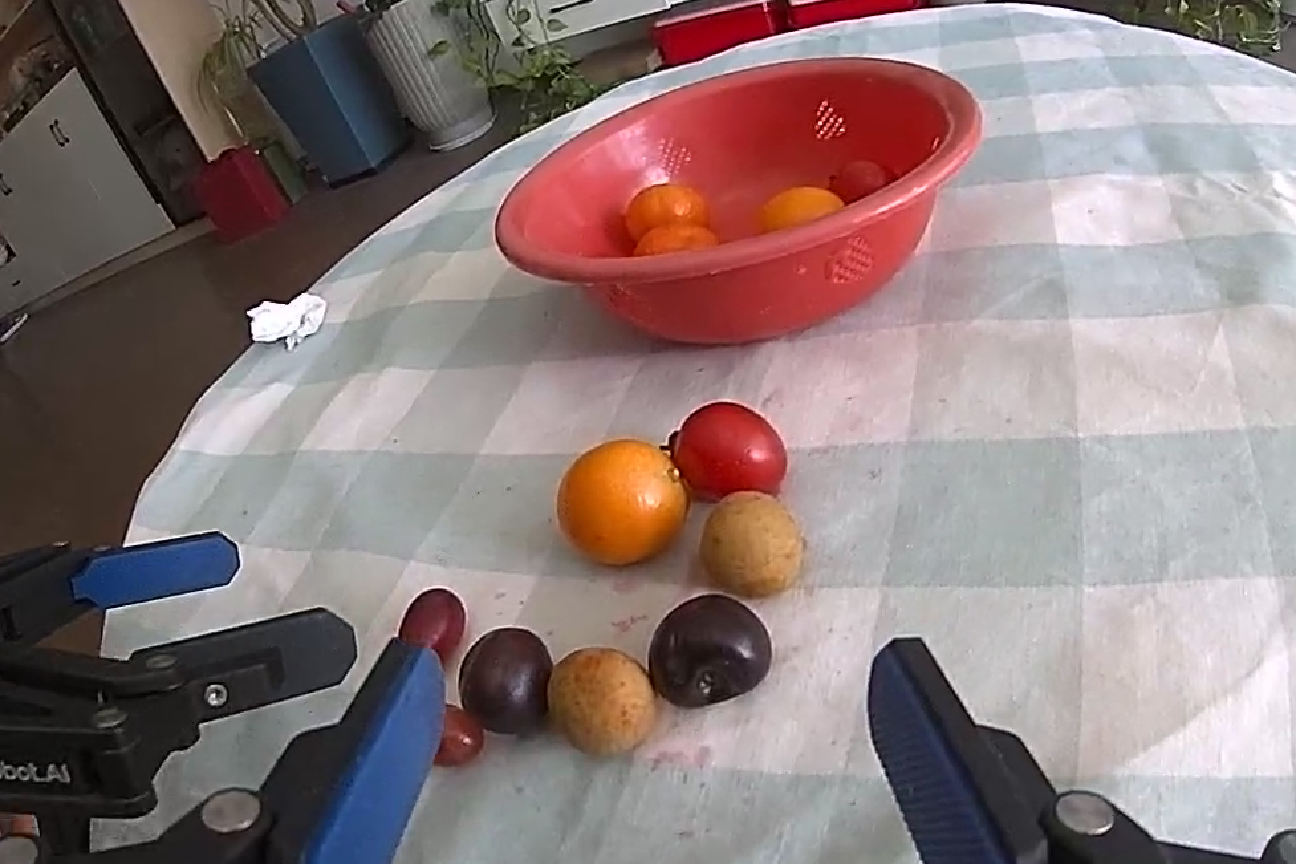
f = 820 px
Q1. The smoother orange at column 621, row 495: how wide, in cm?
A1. approx. 3.7 cm

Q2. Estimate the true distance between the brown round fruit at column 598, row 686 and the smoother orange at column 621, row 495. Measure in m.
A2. approx. 0.057 m

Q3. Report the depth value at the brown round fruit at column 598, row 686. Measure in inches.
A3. approx. 7.4 in

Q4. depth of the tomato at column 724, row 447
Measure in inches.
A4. approx. 9.1 in

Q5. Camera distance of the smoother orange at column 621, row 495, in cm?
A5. approx. 22.5 cm

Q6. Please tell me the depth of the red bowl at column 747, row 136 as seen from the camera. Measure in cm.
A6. approx. 37.9 cm

